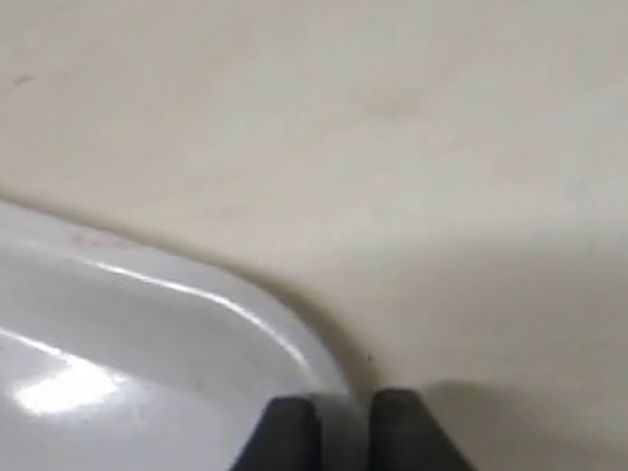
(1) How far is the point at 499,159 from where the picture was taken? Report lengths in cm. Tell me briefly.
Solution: Approximately 13.3 centimetres.
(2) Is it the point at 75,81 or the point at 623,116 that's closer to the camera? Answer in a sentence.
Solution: It looks like the point at 623,116 is nearer.
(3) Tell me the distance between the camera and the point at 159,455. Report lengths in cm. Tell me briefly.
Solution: Roughly 13.7 centimetres.
